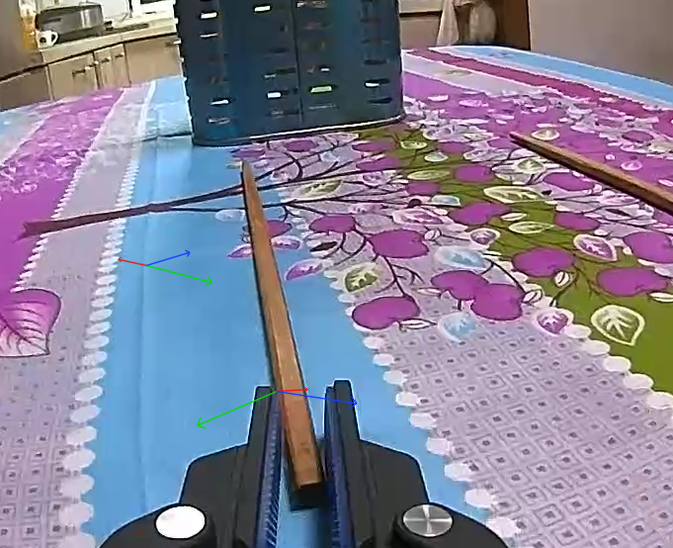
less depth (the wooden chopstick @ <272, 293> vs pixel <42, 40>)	the wooden chopstick @ <272, 293>
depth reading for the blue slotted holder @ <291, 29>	14.0 inches
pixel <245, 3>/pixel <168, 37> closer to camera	pixel <245, 3>
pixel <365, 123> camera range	15.5 inches
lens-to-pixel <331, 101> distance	15.1 inches
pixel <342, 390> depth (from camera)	4.8 inches
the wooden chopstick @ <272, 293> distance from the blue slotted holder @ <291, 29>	9.2 inches
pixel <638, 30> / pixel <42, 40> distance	104.5 inches
